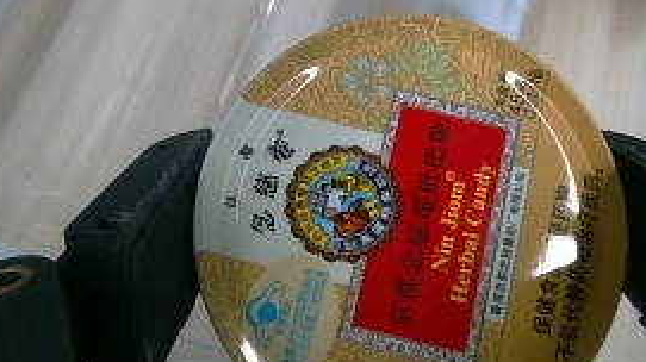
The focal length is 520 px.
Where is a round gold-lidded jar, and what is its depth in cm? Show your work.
Pixel: (408, 217)
Edge pixels: (196, 214), (623, 214)
Apparent size = 623 - 196 = 427 px
Real size ≈ 6.7 cm
Depth = focal length · real size / apparent size = 520 · 6.7 / 427 = 8.2 cm
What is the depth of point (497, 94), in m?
0.08
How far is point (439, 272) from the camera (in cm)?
7.9
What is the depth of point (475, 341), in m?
0.08
